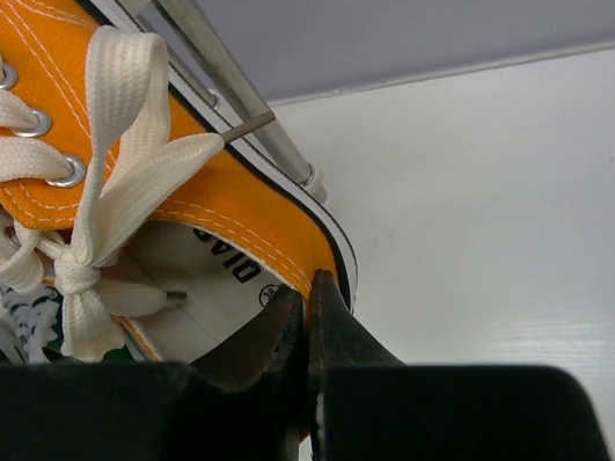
Work out which of the point at 22,357 and the point at 521,42 is closer to the camera. Tell me briefly. Answer: The point at 22,357, I think.
does the point at 136,330 sit further than 9.1 centimeters away from the lens
(Y/N) Answer: Y
In this image, which is closer: the point at 535,301 or the point at 190,248? Tell me briefly. Answer: Going with the point at 190,248.
what is distance of the point at 521,357 to the camera
Measure in centimeters. Tell me briefly. Answer: 42 centimeters.
depth of the point at 261,136
Measure in centimeters. Tell me briefly. Answer: Around 39 centimeters.
